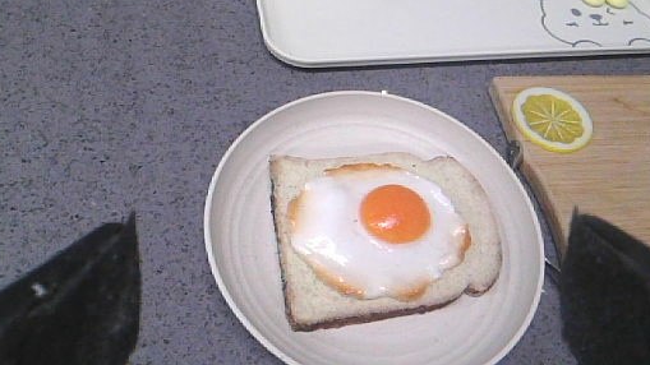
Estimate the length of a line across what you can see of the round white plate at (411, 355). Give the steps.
Real size ≈ 19.5 cm
Opposite edges: (218, 165), (530, 321)
Size in pixels = √((530 − 218)² + (321 − 165)²) = 349 px
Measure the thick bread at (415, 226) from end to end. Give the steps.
Real size ≈ 13.4 cm
Opposite edges: (278, 245), (494, 216)
Size in pixels = √((494 − 278)² + (245 − 216)²) = 218 px
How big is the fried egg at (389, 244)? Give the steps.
Real size ≈ 9.0 cm
Opposite edges: (326, 171), (427, 288)
Size in pixels = √((427 − 326)² + (288 − 171)²) = 155 px
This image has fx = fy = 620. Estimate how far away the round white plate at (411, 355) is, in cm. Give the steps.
Depth = focal length × real size / size in pixels = 620 × 19.5 / 349 = 34.6 cm
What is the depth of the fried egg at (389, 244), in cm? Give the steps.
Depth = focal length × real size / size in pixels = 620 × 9.0 / 155 = 36.0 cm
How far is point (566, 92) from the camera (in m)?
0.48
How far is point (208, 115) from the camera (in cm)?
42.9
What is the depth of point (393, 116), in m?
0.43
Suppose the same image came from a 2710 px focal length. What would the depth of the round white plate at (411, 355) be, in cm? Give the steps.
Depth = focal length × real size / size in pixels = 2710 × 19.5 / 349 = 151.4 cm
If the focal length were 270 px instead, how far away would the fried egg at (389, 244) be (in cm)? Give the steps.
Depth = focal length × real size / size in pixels = 270 × 9.0 / 155 = 15.7 cm
